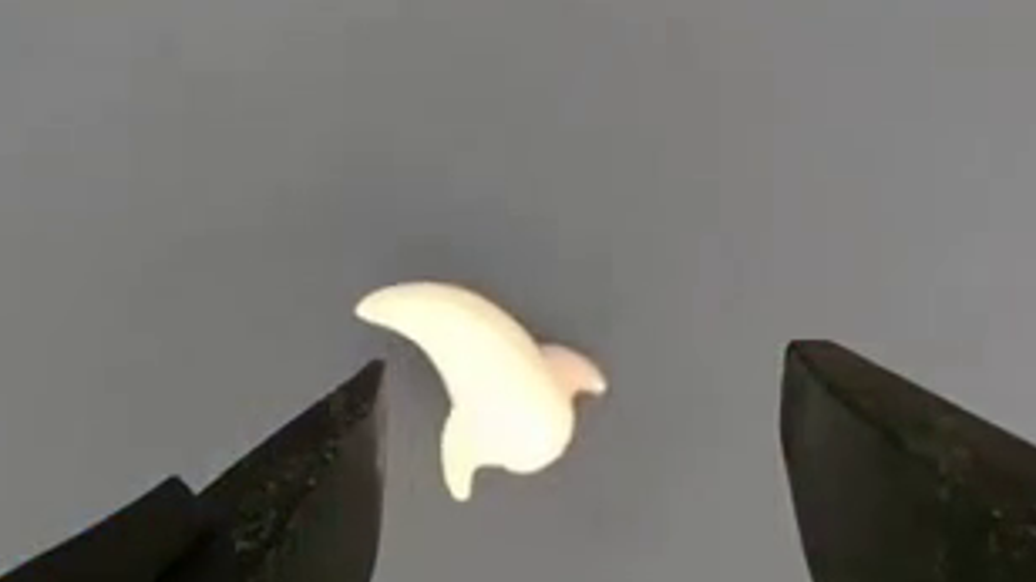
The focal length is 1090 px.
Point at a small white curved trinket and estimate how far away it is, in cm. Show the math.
Location: (479, 385)
Endpoints: (448, 283), (544, 468)
Size in the image = sqrt((544 - 448)^2 + (468 - 283)^2) = 208 px
Physical size ≈ 2.8 cm
Depth = focal length * physical size / size in the image = 1090 * 2.8 / 208 = 14.7 cm
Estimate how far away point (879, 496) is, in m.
0.08
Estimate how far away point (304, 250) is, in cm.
14.8
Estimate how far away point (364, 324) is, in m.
0.15
